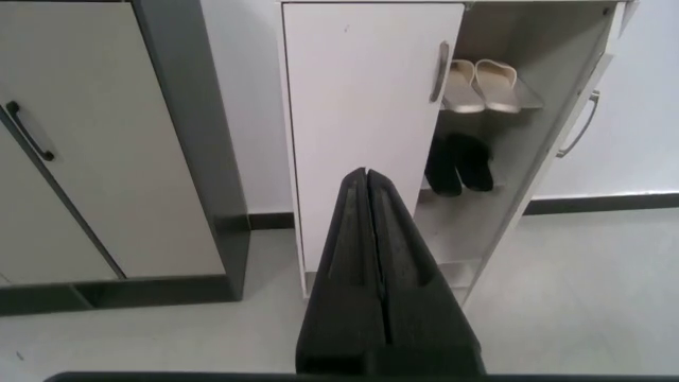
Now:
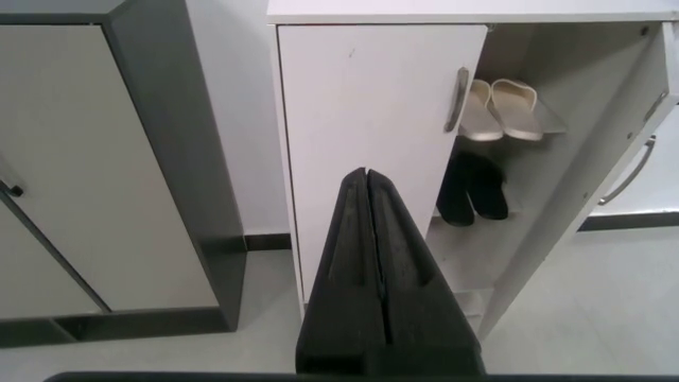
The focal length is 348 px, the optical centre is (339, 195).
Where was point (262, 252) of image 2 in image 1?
[265, 231]
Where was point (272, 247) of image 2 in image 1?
[275, 226]
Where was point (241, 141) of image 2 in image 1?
[246, 122]
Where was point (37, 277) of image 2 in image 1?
[61, 242]
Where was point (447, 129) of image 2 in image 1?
[431, 100]
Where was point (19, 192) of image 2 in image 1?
[50, 157]
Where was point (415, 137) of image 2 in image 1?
[404, 107]
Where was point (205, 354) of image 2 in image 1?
[212, 322]
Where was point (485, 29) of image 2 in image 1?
[462, 7]
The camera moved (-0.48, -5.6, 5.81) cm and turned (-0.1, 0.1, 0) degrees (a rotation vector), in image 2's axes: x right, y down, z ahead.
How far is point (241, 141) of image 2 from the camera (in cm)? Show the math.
Match in image 1: (246, 122)
Lens distortion: small
Corrected for the turn = (246, 122) rotated by (0.1, -0.1, 0) degrees = (245, 121)
Shift in y = 121 - 141 = -20 px
Pixels from centre = 121 - 195 = -74 px
Depth = (focal length * move down - pixels from centre * move ahead) / shift = (348 * (-5.6) - (-74) * 5.81) / (-20) = (-1948.8 - (-429.94)) / (-20) = -1518.86 / (-20) = 75.9 cm
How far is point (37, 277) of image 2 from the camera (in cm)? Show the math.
Match in image 1: (61, 242)
Lens distortion: small
Corrected for the turn = (61, 242) rotated by (0.1, -0.1, 0) degrees = (60, 241)
Shift in y = 241 - 277 = -36 px
Pixels from centre = 241 - 195 = 46 px
Depth = (focal length * move down - pixels from centre * move ahead) / shift = (348 * (-5.6) - 46 * 5.81) / (-36) = (-1948.8 - 267.26) / (-36) = -2216.06 / (-36) = 61.6 cm
